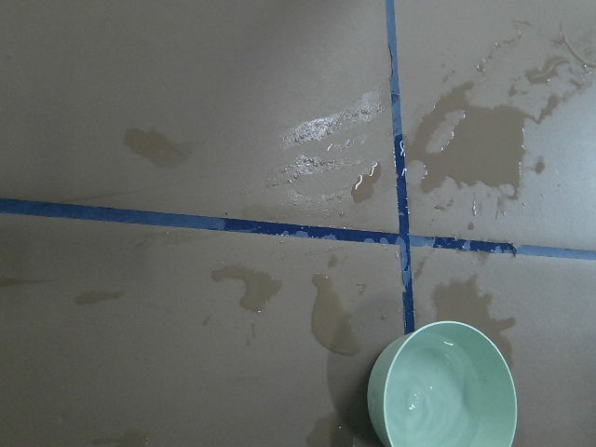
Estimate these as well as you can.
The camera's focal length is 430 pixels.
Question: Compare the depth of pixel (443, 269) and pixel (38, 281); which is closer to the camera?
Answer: Pixel (38, 281)

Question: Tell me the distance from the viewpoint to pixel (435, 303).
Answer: About 15.0 inches

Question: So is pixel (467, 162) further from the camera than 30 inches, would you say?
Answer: No

